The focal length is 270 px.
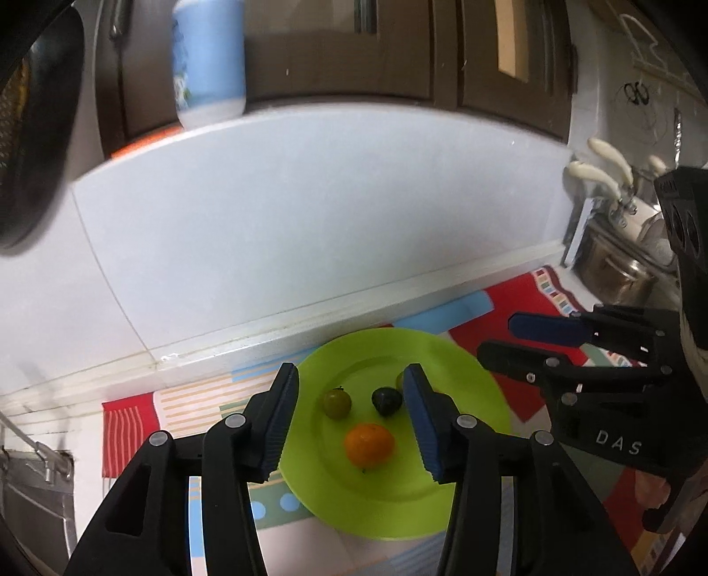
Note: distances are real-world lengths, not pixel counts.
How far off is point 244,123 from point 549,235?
513 millimetres

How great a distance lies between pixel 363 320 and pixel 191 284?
0.595ft

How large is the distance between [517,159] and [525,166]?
28 millimetres

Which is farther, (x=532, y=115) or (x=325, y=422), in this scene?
(x=532, y=115)

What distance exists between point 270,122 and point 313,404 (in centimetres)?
23.9

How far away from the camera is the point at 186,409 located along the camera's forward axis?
0.23 m

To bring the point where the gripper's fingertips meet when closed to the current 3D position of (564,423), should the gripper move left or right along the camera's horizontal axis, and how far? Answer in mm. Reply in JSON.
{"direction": "right", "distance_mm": 75}

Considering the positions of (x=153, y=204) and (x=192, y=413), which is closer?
(x=153, y=204)

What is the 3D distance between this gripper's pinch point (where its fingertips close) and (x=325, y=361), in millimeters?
145

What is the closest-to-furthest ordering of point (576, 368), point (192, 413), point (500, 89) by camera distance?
1. point (576, 368)
2. point (192, 413)
3. point (500, 89)

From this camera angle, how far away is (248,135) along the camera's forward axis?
159mm

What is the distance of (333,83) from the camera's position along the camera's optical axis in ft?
0.68

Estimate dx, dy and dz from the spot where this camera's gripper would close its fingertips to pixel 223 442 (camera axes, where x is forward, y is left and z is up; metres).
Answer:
(-0.065, 0.037, -0.007)

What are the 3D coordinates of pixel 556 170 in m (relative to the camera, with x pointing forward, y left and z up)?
(0.306, -0.332, 0.209)

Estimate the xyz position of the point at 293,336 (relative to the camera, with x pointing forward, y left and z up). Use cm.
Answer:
(27.3, 5.9, -3.7)

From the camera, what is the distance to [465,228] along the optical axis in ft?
0.99

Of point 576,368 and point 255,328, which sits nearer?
point 576,368

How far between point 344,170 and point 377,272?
11.8cm

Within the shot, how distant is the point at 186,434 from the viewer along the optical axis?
21.4 cm

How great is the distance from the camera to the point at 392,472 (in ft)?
0.64

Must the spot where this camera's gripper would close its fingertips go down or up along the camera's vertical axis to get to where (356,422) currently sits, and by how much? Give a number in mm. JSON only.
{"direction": "down", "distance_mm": 77}

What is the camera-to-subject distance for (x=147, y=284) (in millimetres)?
189

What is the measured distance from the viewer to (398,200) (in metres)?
0.24

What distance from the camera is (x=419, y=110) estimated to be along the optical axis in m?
0.21

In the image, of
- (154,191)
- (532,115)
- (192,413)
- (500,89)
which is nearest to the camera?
(154,191)

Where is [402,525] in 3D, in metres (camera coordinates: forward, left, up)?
(0.149, -0.039, -0.167)

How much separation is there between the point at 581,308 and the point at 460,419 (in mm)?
455
